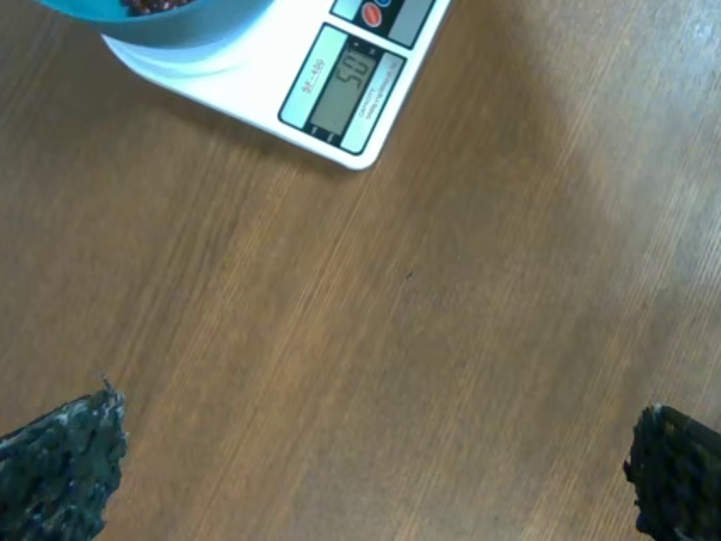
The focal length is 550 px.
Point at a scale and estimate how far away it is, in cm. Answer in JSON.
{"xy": [312, 75], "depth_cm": 33.1}
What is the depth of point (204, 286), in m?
0.336
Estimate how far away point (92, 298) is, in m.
0.340
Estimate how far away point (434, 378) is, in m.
0.318
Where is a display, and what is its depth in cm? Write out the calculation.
Position in the image: (354, 70)
Edge pixels: (325, 128), (362, 54)
Size in the image = sqrt((362 - 325)**2 + (128 - 54)**2) = 83 px
Real size ~ 5.1 cm
Distance from the camera = focal length * real size / size in the image = 550 * 5.1 / 83 = 33.8 cm
